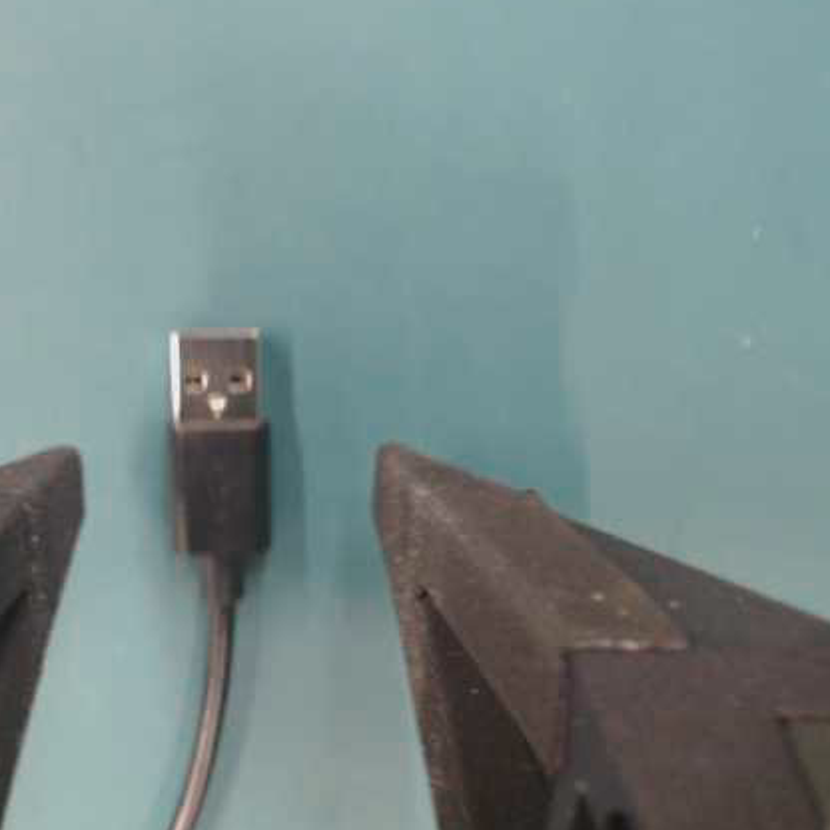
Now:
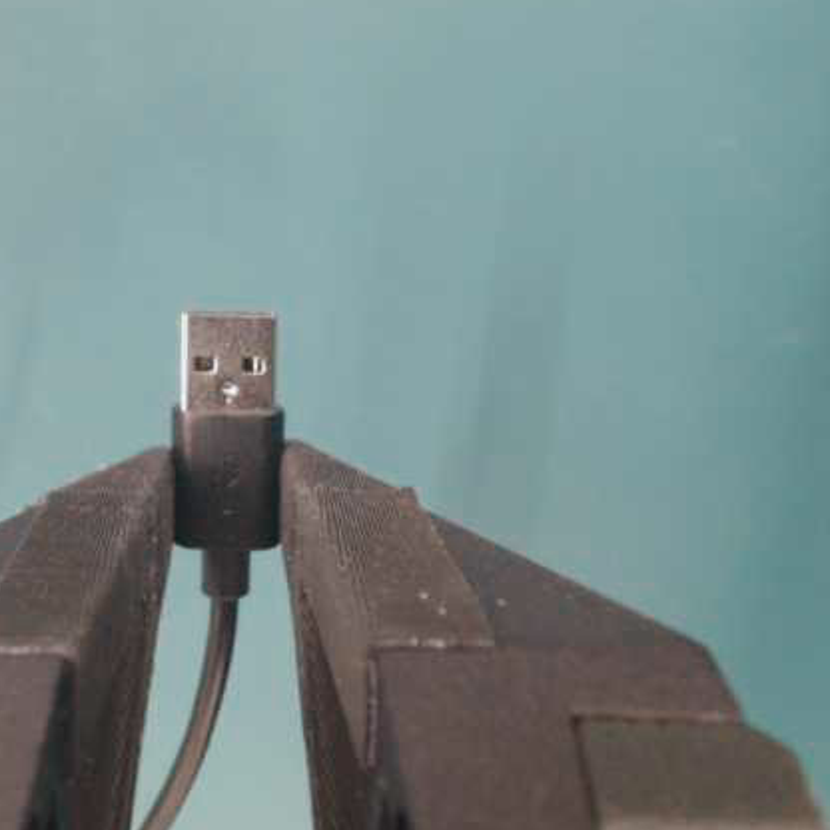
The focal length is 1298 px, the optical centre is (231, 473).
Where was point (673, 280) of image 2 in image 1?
out of view
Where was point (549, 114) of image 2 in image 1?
out of view
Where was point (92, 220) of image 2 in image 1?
[121, 154]
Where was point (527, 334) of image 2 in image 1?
[805, 200]
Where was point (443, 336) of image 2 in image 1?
[672, 226]
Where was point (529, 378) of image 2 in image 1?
[817, 265]
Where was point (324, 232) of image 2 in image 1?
[464, 106]
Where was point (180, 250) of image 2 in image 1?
[254, 173]
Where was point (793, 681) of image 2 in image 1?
out of view
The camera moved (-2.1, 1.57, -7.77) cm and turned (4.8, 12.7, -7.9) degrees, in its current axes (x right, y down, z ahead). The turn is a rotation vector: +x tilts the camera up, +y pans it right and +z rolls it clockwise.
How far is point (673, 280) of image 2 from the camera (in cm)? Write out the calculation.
In image 1: out of view, so can't triangulate
Estimated depth ~ 27.9 cm
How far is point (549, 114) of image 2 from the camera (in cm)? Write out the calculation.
In image 1: out of view, so can't triangulate
Estimated depth ~ 26.5 cm
